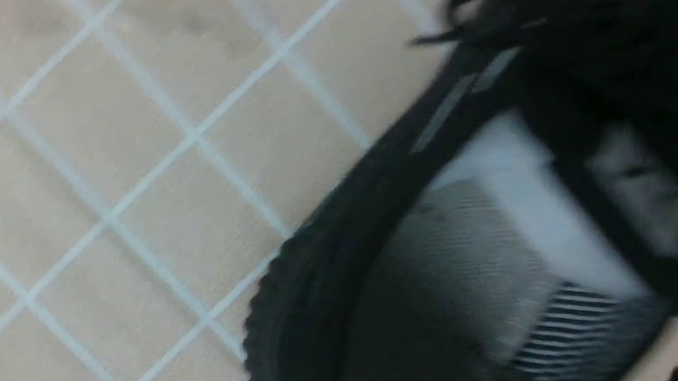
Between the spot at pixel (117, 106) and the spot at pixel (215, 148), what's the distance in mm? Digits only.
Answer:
36
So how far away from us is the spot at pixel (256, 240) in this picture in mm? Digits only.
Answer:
270
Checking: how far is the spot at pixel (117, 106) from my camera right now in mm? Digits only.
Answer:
265
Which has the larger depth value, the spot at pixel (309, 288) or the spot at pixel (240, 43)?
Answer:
spot at pixel (240, 43)
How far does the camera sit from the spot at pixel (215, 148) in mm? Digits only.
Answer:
268
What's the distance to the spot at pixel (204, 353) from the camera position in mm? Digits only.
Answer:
270
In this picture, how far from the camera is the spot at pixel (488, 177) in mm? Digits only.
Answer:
241
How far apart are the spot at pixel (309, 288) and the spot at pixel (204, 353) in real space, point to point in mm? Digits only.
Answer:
66
